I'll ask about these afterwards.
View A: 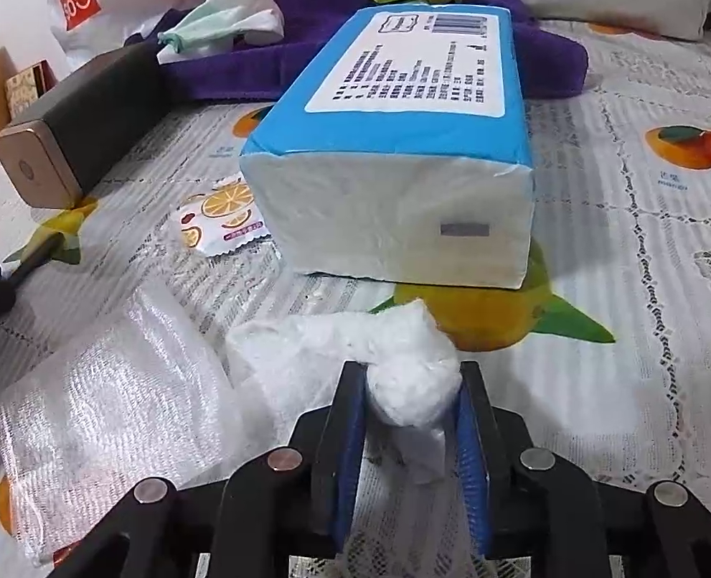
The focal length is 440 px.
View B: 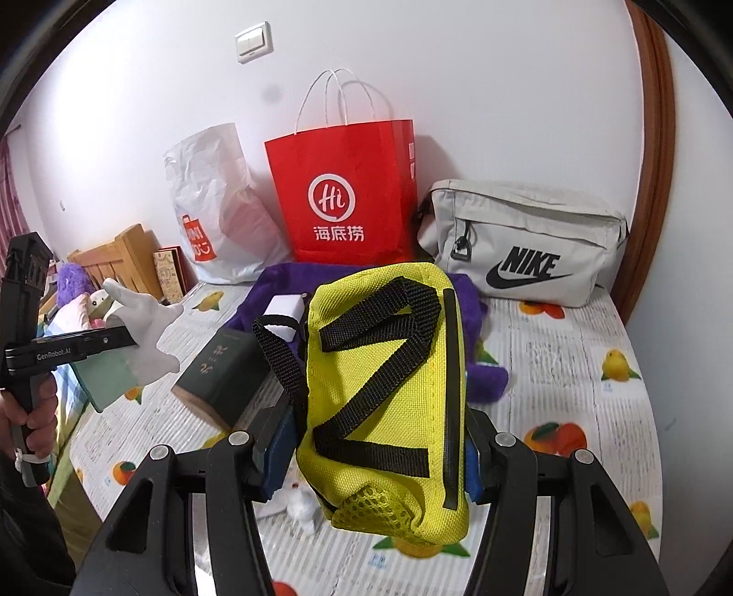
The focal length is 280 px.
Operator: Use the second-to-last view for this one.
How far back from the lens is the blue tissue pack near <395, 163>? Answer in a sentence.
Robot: The camera is separated from the blue tissue pack near <395, 163> by 4.6 inches.
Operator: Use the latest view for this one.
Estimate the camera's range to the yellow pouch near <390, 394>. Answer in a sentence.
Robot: The distance between the lens and the yellow pouch near <390, 394> is 3.9 inches.
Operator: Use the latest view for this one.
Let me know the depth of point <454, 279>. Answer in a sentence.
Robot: The distance from the camera to point <454, 279> is 16.6 inches.
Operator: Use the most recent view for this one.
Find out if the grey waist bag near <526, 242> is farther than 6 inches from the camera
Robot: Yes
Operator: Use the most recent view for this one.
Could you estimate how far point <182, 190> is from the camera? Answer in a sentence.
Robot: The distance between the lens and point <182, 190> is 15.8 inches.
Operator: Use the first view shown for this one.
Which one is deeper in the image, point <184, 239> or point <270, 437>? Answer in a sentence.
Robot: Between point <270, 437> and point <184, 239>, the more distant from the lens is point <184, 239>.
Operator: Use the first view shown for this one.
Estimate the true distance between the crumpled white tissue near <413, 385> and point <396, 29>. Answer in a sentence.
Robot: The crumpled white tissue near <413, 385> and point <396, 29> are 6.3 inches apart.
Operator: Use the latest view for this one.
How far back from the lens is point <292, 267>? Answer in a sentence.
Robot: The distance between the camera and point <292, 267> comes out to 20.2 inches.
